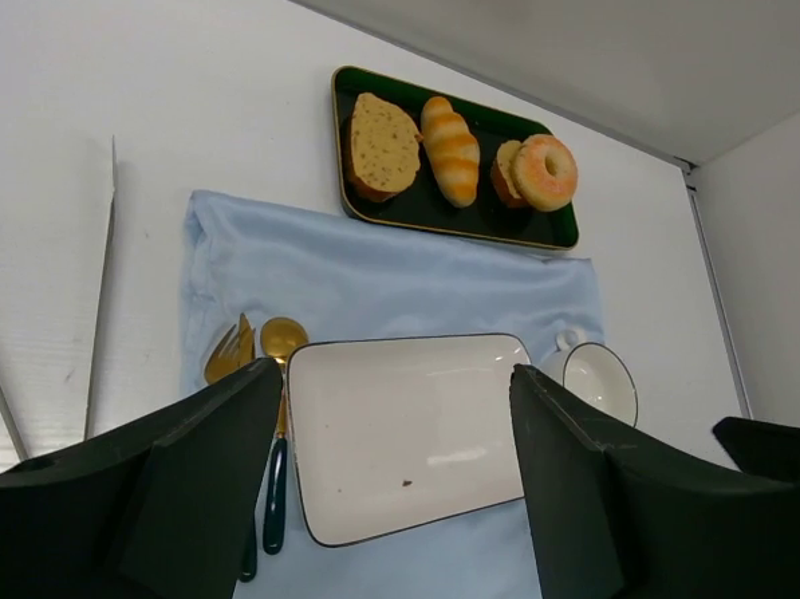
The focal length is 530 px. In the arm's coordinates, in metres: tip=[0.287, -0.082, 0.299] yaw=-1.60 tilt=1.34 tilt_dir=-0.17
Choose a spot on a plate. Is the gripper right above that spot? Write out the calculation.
Plate: pixel (402, 437)
Spot straight below the gripper: (205, 475)
Error right in the image ≈ 0.153 m
Error up in the image ≈ 0.040 m
Image right, in the arm's axes = (cos(yaw), sin(yaw)) = (cos(-1.60), sin(-1.60)) = (-0.029, -1.000)
Image up, in the arm's axes = (-sin(yaw), cos(yaw)) = (1.000, -0.029)
Move = error right × image right + error up × image up = 0.153 × (-0.029, -1.000) + 0.040 × (1.000, -0.029) = (0.036, -0.154) m
Goal = tip + move = (0.287, -0.082) + (0.036, -0.154) = (0.323, -0.236) m
Length of the move = √(0.036² + (-0.154)²) = 0.158 m
Lined up (within 0.02 m)? 0.158 ≥ 0.02, so no
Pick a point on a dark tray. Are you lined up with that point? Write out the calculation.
Dark tray: pixel (420, 208)
Spot straight below the gripper: (205, 475)
Error right in the image ≈ 0.169 m
Error up in the image ≈ 0.280 m
Image right, in the arm's axes = (cos(yaw), sin(yaw)) = (cos(-1.60), sin(-1.60)) = (-0.029, -1.000)
Image up, in the arm's axes = (-sin(yaw), cos(yaw)) = (1.000, -0.029)
Move = error right × image right + error up × image up = 0.169 × (-0.029, -1.000) + 0.280 × (1.000, -0.029) = (0.275, -0.177) m
Goal = tip + move = (0.287, -0.082) + (0.275, -0.177) = (0.562, -0.259) m
Length of the move = √(0.275² + (-0.177)²) = 0.327 m
Lined up (within 0.02 m)? 0.327 ≥ 0.02, so no
